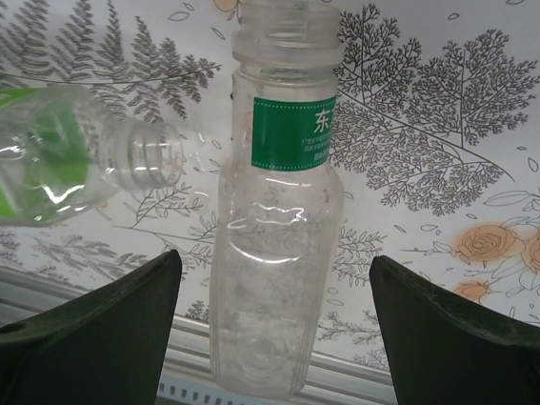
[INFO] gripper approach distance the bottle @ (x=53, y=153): 40 mm.
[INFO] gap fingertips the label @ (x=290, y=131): 50 mm.
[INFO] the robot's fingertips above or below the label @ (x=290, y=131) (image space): Below.
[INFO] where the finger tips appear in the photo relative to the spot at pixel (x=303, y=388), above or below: Above.
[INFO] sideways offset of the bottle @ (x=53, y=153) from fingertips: Left by 95 mm.
